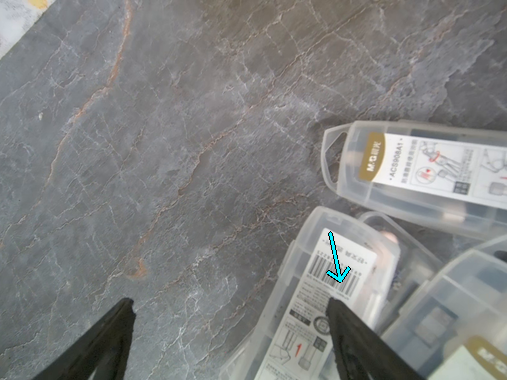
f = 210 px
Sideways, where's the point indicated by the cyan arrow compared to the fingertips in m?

Right by 0.048 m.

